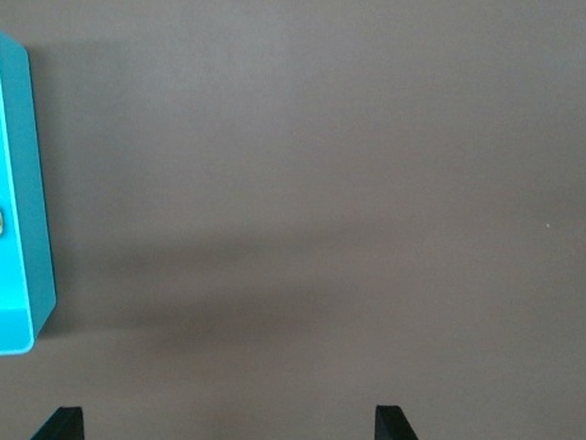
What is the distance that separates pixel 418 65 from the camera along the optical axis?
0.581m

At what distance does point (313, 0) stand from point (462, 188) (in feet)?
0.932

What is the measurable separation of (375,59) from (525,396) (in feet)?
1.630

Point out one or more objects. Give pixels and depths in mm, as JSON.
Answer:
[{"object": "cyan bin", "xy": [26, 224], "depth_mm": 461}]

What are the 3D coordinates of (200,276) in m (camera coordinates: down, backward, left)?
(0.069, -0.592, 0.113)

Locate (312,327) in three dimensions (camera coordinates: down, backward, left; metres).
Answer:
(0.136, -0.626, -0.023)

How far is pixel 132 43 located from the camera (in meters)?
0.531

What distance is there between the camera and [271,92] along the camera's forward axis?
0.563m

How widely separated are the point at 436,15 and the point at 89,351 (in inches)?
22.56

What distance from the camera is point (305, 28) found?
1.821ft

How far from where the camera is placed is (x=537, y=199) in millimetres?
635

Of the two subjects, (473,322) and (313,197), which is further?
(473,322)

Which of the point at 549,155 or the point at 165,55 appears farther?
the point at 549,155

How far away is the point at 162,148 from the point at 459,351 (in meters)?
0.462

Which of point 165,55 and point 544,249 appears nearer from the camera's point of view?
point 165,55

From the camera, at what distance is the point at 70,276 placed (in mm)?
570

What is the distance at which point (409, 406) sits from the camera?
2.194 ft

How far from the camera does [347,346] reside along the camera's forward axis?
0.638 m
